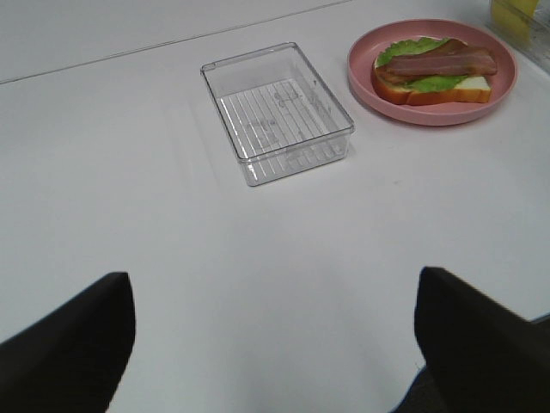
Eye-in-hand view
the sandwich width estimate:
15 cm
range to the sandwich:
53 cm
